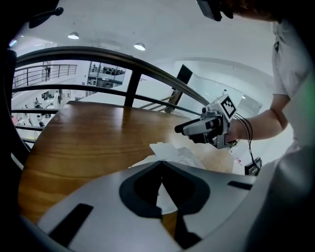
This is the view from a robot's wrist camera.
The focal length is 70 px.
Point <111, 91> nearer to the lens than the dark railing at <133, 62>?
No

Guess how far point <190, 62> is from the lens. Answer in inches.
Roughly 109.0 inches.

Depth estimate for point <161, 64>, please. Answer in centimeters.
Roughly 320.1 centimeters from the viewpoint.

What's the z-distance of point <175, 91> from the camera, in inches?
Depth: 92.6 inches.

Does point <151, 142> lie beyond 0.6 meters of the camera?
No

